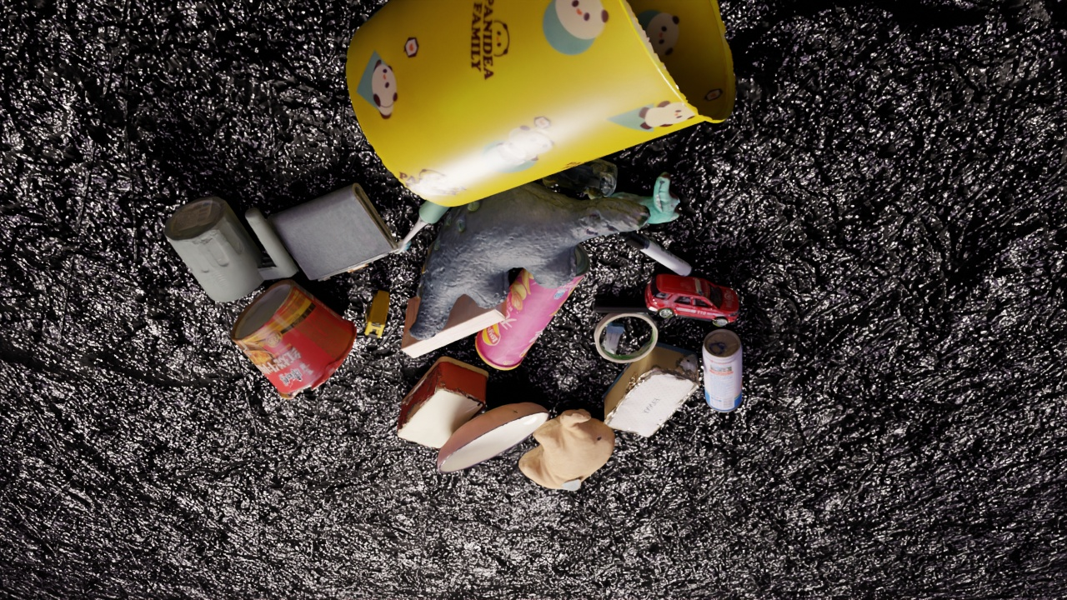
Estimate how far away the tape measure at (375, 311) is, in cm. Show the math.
Edge pixels: (386, 291), (377, 337)
Real span ≈ 6.3 cm
Span in pixels = sqrt((386 - 377)^2 + (337 - 291)^2) = 47 px
Focal length ≈ 760 px
Depth = focal length * real span / span in pixels = 760 * 6.3 / 47 = 101.9 cm
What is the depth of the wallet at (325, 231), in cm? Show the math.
Edge pixels: (288, 252), (380, 217)
Real span ≈ 12.1 cm
Span in pixels = sqrt((380 - 288)^2 + (252 - 217)^2) = 98 px
Depth = focal length * real span / span in pixels = 760 * 12.1 / 98 = 93.8 cm
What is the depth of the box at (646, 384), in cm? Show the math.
Edge pixels: (687, 350), (613, 428)
Real span ≈ 16.0 cm
Span in pixels = sqrt((687 - 613)^2 + (428 - 350)^2) = 108 px
Depth = focal length * real span / span in pixels = 760 * 16.0 / 108 = 112.6 cm
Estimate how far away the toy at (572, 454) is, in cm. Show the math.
Edge pixels: (597, 419), (534, 482)
Real span ≈ 14.3 cm
Span in pixels = sqrt((597 - 534)^2 + (482 - 419)^2) = 89 px
Depth = focal length * real span / span in pixels = 760 * 14.3 / 89 = 122.1 cm
